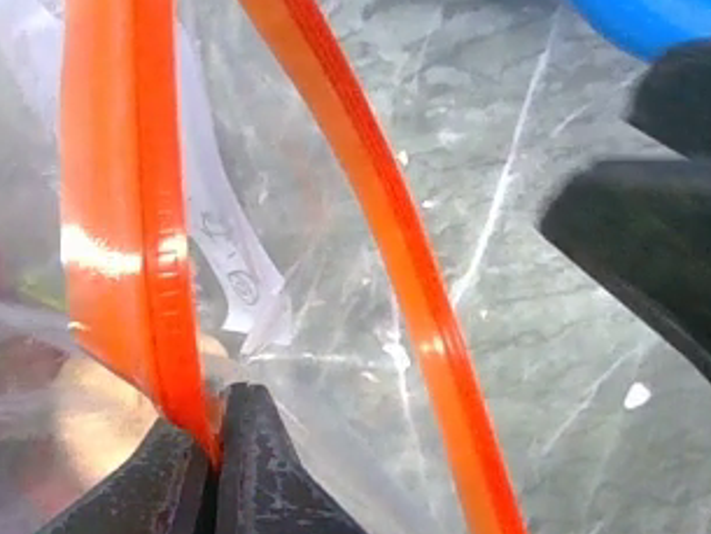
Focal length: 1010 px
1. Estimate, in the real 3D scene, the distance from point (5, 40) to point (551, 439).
Somewhere around 23.1 cm.
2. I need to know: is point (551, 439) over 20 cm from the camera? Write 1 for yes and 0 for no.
1
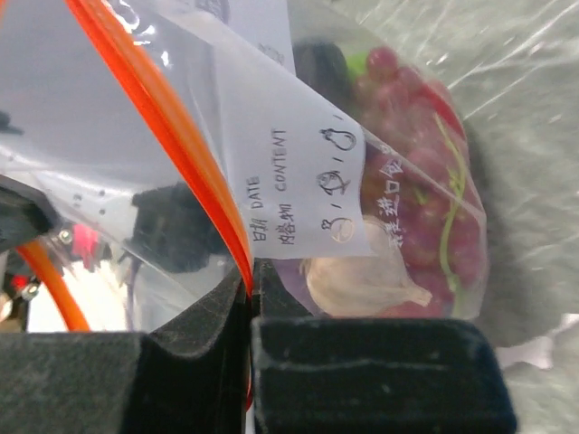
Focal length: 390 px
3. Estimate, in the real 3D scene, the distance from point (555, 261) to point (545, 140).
Somewhere around 7.1 cm.
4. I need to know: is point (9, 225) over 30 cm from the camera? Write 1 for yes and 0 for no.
0
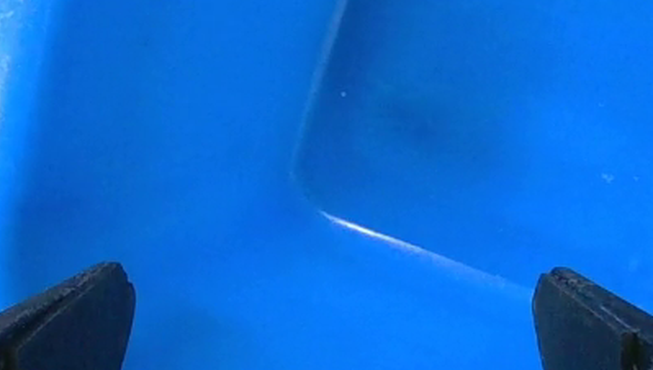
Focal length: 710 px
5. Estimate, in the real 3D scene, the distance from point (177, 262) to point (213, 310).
Somewhere around 1.6 cm.
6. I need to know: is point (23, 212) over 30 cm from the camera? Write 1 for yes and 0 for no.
0
